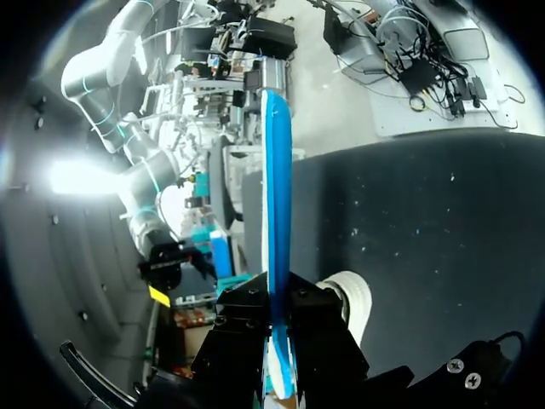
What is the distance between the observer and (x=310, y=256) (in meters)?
0.316

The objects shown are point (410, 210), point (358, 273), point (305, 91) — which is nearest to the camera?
point (410, 210)

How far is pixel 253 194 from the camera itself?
22.88 inches

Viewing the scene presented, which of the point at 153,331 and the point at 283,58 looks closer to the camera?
the point at 283,58

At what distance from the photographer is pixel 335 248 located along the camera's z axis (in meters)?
0.255

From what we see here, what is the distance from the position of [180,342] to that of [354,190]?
444.6 cm

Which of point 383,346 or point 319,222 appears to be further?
point 319,222

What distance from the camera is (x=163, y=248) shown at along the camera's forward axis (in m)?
0.280

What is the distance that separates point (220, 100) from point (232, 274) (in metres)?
3.473

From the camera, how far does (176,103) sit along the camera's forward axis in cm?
124.6

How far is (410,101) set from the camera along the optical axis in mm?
549

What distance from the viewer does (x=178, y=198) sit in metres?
3.920

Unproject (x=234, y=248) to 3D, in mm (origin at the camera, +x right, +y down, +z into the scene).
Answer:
(-344, 310, 1388)

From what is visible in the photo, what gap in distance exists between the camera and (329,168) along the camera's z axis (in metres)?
0.252

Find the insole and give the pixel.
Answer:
[274,212]

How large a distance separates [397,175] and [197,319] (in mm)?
4191

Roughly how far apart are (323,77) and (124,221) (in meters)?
4.849

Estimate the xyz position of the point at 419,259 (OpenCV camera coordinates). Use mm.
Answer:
(142, 50, 135)
